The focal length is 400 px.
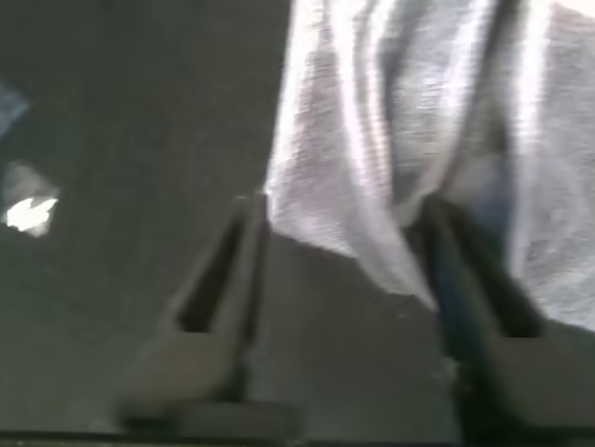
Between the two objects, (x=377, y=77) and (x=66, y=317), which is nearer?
(x=377, y=77)

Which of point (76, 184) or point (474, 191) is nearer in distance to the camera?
point (474, 191)

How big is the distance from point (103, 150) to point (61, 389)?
11.9cm

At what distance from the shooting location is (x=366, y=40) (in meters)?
0.136

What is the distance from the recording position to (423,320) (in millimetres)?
174

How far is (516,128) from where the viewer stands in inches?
5.45

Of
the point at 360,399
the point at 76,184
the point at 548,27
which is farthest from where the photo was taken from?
the point at 360,399

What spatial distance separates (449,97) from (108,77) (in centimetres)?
12.6

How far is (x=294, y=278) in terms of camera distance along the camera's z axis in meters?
0.172

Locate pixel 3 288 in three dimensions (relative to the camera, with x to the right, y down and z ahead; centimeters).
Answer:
(-13.1, 2.9, 18.1)

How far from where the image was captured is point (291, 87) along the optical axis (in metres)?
0.143

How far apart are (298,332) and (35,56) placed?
151 millimetres

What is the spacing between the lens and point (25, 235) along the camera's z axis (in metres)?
0.173

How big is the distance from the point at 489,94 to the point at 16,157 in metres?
0.183

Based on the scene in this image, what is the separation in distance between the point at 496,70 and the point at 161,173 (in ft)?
0.425

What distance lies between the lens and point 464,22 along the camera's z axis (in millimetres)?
134

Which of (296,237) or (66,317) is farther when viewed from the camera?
(66,317)

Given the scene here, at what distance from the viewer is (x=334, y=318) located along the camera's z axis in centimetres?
17.6

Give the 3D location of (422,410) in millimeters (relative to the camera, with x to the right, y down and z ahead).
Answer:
(59, 88, 187)

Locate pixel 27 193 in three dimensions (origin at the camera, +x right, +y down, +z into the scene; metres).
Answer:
(-0.111, -0.012, 0.168)

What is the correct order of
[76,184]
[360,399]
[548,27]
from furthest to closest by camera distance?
1. [360,399]
2. [76,184]
3. [548,27]

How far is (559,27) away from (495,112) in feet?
0.108

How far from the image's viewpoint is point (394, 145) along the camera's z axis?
5.67 inches
